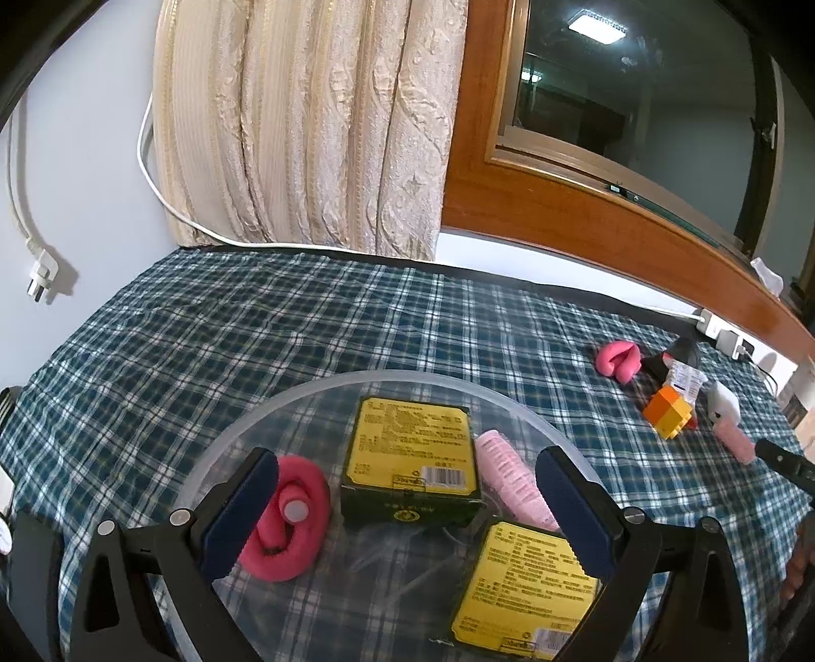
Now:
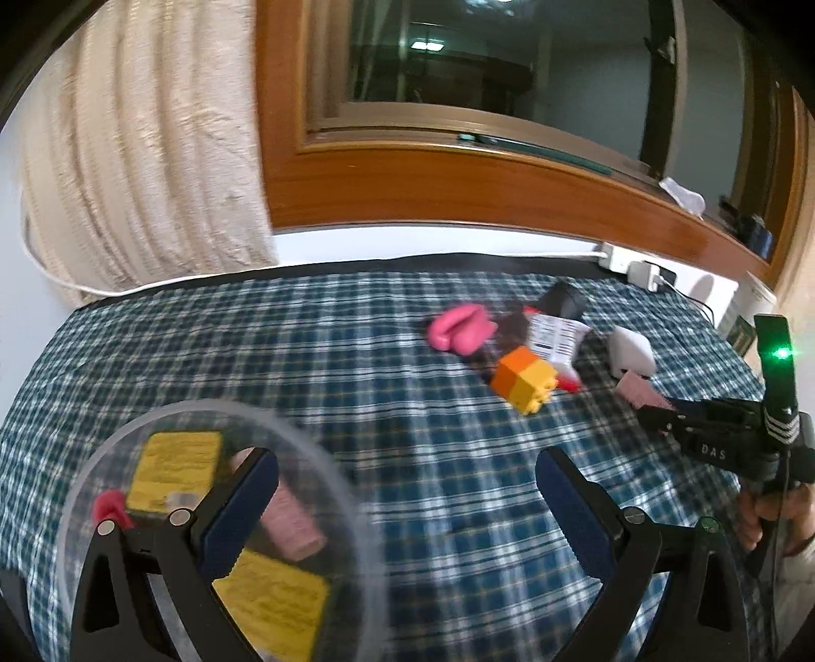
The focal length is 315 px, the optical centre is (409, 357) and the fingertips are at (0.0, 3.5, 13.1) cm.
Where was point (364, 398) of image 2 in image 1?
[558, 403]
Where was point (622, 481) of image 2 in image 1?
[722, 502]
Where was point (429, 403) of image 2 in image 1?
[605, 417]
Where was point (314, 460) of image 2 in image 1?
[576, 455]
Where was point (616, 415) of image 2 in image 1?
[716, 453]
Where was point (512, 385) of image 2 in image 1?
[662, 414]
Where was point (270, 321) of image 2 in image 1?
[448, 313]
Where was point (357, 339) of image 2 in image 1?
[538, 350]
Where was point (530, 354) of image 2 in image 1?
[674, 391]
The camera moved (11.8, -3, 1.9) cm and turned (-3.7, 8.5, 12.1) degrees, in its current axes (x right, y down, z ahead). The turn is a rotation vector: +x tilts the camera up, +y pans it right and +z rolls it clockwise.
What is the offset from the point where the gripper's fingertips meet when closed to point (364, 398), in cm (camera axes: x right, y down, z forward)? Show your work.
Match in image 1: (558, 403)
Lens distortion: too large to triangulate
Estimated depth ≈ 22.4 cm
Right of the camera = (x - centre x) · depth / focal length = (364 - 409) · 22.4 / 315 = -3.2 cm
Down from the camera = (y - centre y) · depth / focal length = (398 - 357) · 22.4 / 315 = 2.9 cm
Offset = (right, down, depth) - fingertips = (-3.2, 2.9, 22.4) - (0.0, 3.5, 13.1) = (-3.2, -0.6, 9.3) cm
Between the fingers? no
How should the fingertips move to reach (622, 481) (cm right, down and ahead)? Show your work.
Match in image 1: (722, 502)
Lens distortion: too large to triangulate
Estimated depth ≈ 17.3 cm
Right of the camera ≈ 15.1 cm
Down from the camera ≈ 8.8 cm
Offset = (right, down, depth) - fingertips = (15.1, 8.8, 17.3) - (0.0, 3.5, 13.1) = (15.1, 5.3, 4.2) cm
Between the fingers? no
